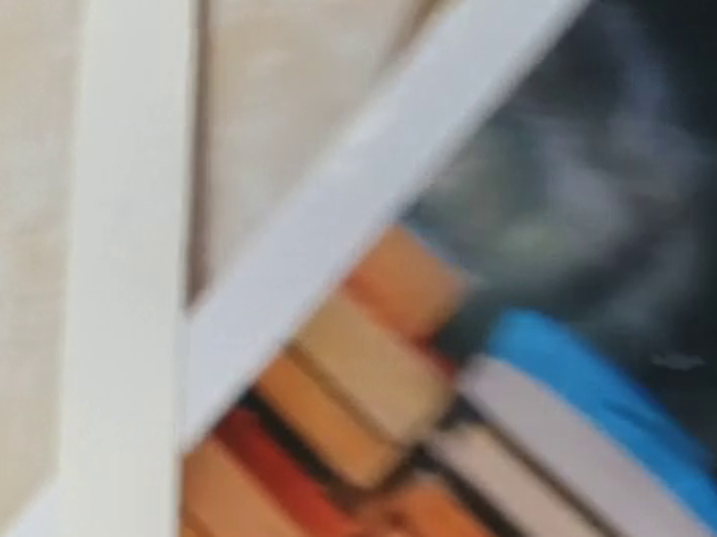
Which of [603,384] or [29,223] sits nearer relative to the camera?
[603,384]

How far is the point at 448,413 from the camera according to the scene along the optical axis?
0.166 meters

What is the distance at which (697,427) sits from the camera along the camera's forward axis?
150mm

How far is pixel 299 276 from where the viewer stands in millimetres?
179

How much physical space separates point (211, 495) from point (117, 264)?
0.158ft

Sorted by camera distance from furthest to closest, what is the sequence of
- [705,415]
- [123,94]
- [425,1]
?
[123,94] > [425,1] > [705,415]

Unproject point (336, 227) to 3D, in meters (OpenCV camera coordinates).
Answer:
(-0.004, -0.007, 0.177)

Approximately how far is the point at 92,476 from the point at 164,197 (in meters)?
0.055

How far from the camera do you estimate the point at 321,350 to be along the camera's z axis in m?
0.175

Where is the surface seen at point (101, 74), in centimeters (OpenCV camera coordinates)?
(-5.2, -3.9, 20.4)

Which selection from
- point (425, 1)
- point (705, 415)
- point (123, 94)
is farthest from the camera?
point (123, 94)

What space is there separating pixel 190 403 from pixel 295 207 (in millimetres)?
40

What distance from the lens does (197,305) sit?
19.1 centimetres

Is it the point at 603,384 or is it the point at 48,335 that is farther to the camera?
the point at 48,335

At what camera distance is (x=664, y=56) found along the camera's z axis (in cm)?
15.7

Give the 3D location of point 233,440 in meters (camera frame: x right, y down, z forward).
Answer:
(-0.022, 0.030, 0.180)

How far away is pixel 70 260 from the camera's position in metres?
0.201

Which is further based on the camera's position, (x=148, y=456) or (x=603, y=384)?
(x=148, y=456)

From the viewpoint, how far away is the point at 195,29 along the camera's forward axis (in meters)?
0.197

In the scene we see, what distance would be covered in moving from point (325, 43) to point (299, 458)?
74mm

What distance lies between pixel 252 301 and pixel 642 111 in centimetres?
7.3

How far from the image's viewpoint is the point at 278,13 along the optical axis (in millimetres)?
191

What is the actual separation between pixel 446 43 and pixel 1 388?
0.381 ft
